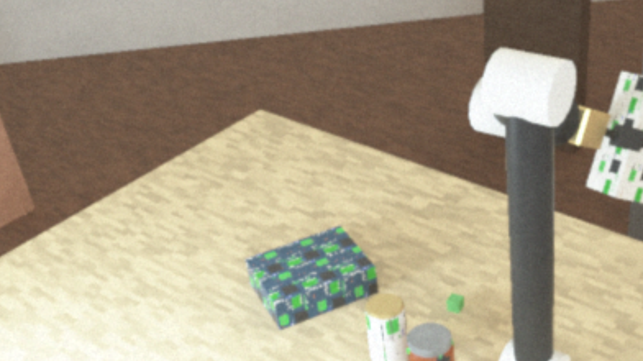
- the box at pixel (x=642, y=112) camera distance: 132 cm.
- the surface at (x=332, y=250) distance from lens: 171 cm.
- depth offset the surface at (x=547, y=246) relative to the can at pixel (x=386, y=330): -34 cm.
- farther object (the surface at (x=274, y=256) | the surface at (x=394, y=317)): The surface at (x=274, y=256).
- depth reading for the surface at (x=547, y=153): 104 cm.
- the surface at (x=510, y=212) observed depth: 111 cm.
